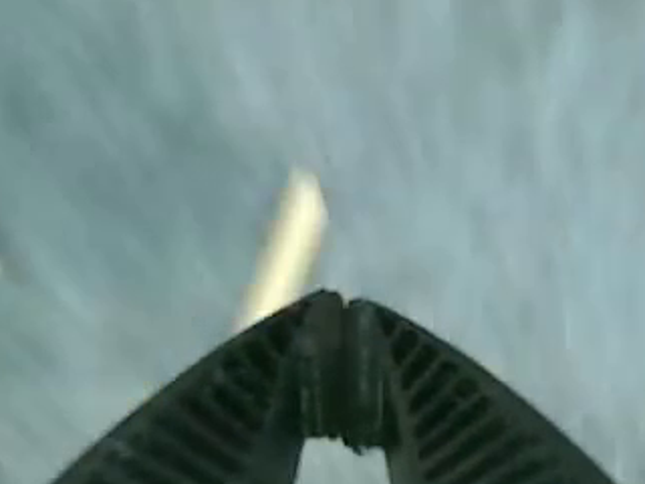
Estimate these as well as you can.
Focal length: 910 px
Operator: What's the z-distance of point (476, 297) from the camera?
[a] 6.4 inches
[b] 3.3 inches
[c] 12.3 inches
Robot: a
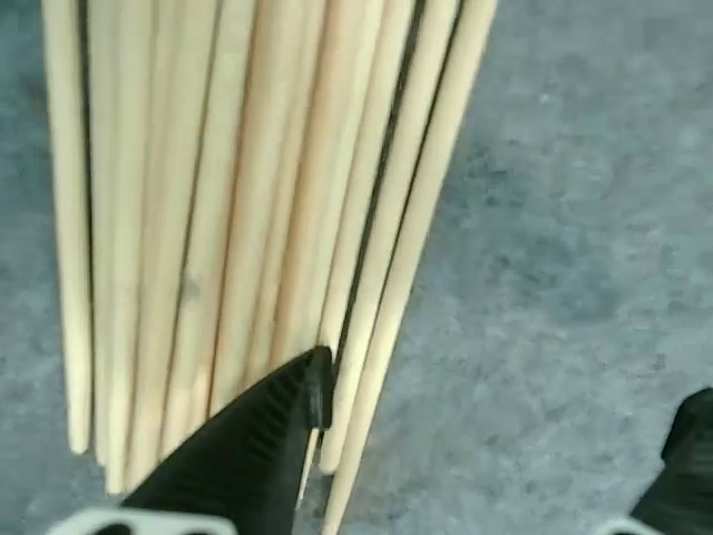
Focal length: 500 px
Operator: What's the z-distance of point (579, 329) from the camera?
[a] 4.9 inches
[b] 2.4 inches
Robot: a
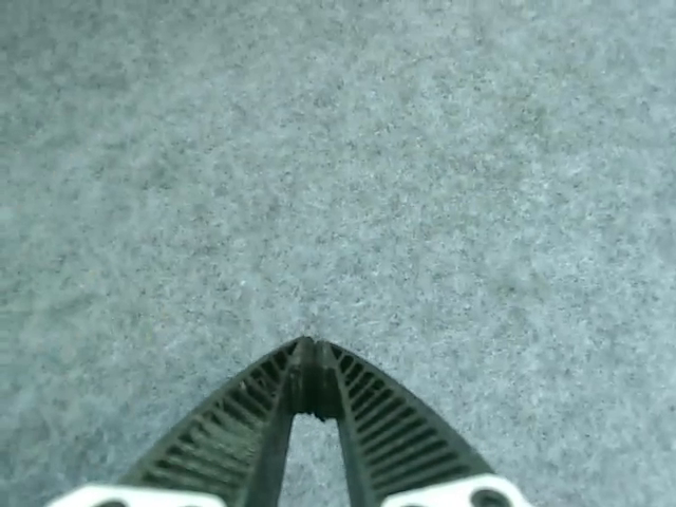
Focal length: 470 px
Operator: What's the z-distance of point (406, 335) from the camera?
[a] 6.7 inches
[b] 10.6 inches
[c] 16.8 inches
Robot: a
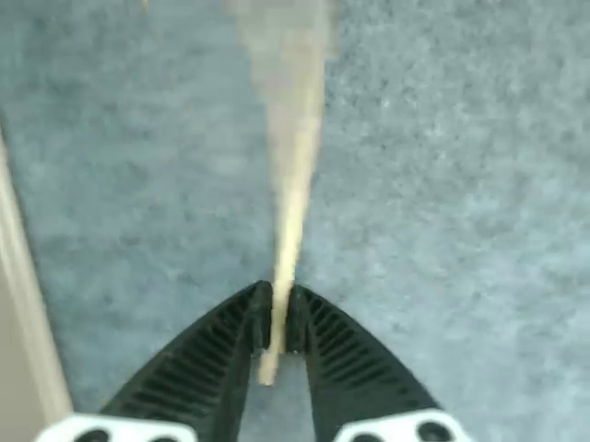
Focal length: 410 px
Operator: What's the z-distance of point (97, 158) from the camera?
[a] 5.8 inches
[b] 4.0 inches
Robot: a
